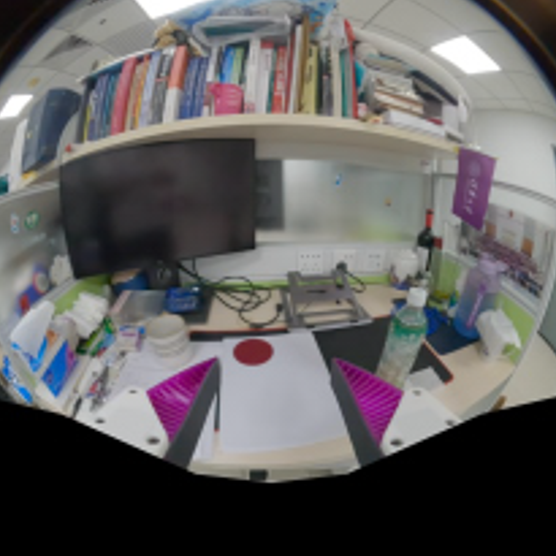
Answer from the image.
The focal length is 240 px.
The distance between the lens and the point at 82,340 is 44.6 centimetres.
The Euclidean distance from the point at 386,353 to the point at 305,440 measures 18.8 centimetres.
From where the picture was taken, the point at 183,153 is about 49.0 centimetres away.
